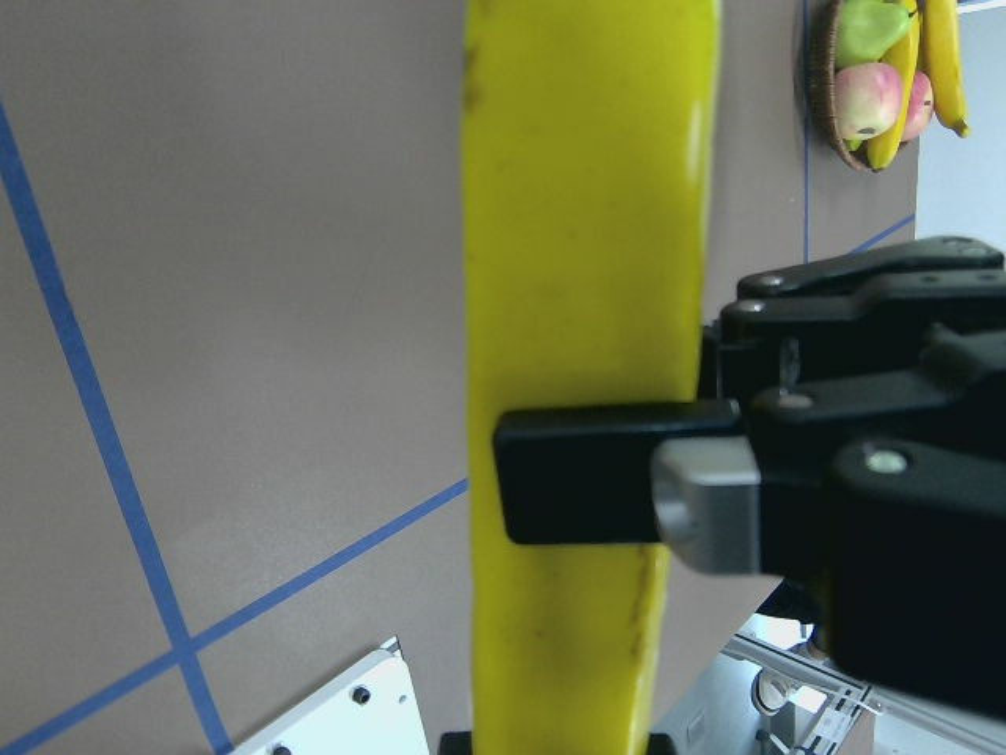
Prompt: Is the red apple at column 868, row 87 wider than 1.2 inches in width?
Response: yes

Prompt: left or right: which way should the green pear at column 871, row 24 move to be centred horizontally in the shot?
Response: left

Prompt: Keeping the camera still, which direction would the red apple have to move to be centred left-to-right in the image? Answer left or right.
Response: left

